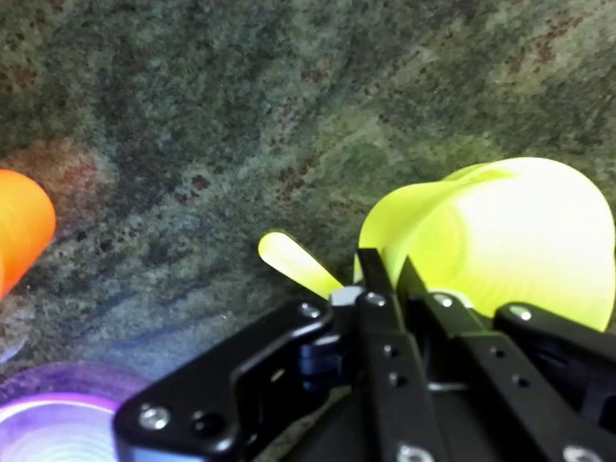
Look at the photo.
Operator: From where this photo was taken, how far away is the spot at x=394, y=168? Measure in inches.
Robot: approx. 11.8 inches
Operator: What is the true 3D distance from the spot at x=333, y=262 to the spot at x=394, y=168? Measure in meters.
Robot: approx. 0.074 meters
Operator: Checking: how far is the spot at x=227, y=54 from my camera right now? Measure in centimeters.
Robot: approx. 27.0 centimeters
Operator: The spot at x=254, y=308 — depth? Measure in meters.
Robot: approx. 0.324 meters
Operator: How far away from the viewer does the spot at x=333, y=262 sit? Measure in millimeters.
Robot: approx. 318 millimeters
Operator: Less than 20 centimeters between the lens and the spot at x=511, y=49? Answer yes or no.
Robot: no
